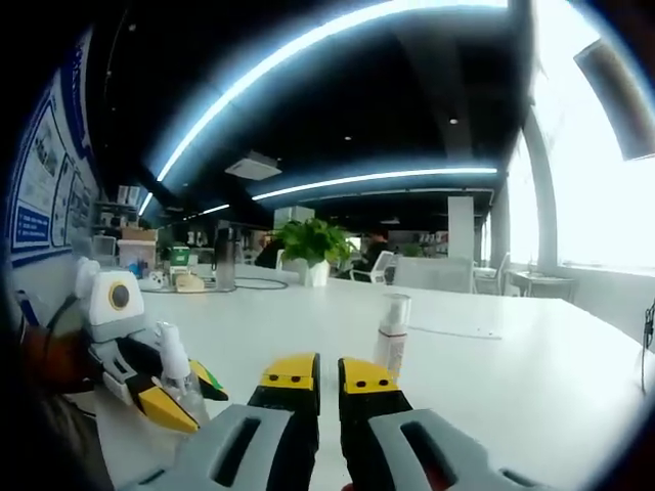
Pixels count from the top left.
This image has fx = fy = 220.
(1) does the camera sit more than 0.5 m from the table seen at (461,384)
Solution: No
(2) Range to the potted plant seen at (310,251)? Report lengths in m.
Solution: 0.93
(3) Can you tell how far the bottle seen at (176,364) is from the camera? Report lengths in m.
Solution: 0.11
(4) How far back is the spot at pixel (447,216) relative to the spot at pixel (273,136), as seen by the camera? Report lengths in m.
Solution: 2.35
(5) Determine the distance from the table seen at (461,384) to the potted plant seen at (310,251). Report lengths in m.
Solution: 0.79
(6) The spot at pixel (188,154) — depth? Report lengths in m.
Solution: 3.18
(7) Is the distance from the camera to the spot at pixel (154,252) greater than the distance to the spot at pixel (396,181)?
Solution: No
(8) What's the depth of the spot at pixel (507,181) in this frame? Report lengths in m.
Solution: 3.30
